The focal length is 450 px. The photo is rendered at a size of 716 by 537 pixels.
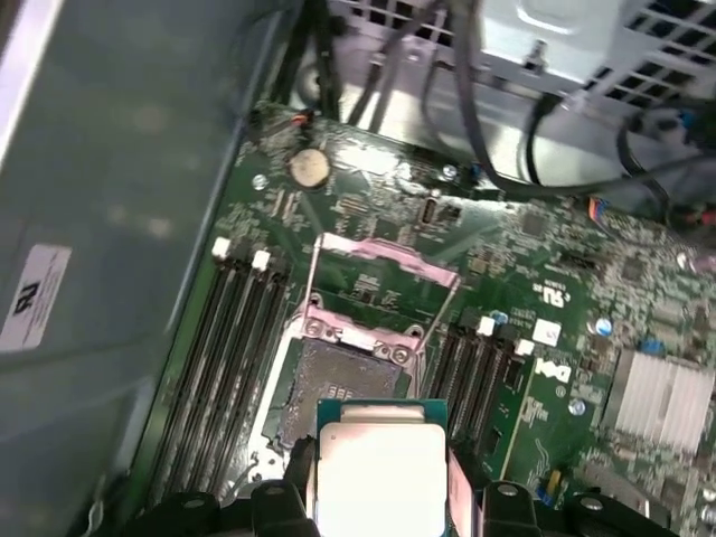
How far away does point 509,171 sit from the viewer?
0.25 meters

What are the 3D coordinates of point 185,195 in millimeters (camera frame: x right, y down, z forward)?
(-76, -35, 195)

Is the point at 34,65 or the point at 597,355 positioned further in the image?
the point at 597,355

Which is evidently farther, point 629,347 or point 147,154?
point 629,347

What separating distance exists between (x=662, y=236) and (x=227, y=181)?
23.7 cm

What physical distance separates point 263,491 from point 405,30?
9.23 inches

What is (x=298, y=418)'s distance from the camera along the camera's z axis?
0.23 m

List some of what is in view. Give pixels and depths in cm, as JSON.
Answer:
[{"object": "open socket", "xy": [341, 382], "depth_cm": 22.9}, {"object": "cpu", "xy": [380, 471], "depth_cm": 14.7}]

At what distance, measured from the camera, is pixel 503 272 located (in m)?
0.24

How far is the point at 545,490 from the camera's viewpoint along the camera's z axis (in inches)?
8.87

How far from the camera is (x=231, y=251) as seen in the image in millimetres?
217

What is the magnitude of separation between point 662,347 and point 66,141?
0.28 meters

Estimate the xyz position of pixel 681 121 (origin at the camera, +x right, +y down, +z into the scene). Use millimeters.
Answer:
(182, -86, 246)

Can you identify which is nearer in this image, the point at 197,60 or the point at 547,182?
the point at 197,60

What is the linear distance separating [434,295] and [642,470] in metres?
0.14

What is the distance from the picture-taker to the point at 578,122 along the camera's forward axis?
0.26 metres

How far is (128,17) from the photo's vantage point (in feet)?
0.38

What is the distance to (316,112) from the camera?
25.5 cm
